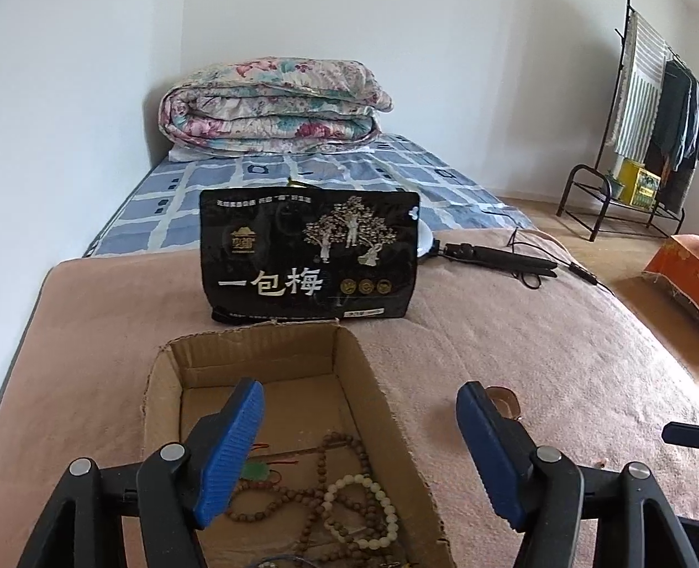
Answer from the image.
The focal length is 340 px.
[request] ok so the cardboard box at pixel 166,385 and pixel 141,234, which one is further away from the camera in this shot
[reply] pixel 141,234
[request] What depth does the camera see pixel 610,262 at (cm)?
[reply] 142.0
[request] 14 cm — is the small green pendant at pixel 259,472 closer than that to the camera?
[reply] nope
